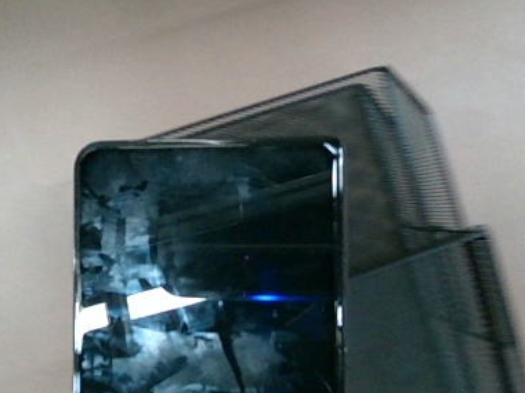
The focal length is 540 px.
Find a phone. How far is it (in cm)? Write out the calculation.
Location: (210, 244)
Endpoints: (74, 358), (341, 356)
Size in the image = sqrt((341 - 74)^2 + (358 - 356)^2) = 267 px
True size: about 7.2 cm
Distance from the camera = focal length * true size / size in the image = 540 * 7.2 / 267 = 14.6 cm
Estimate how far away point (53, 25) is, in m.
0.452
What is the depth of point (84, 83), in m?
0.458
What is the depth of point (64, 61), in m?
0.455
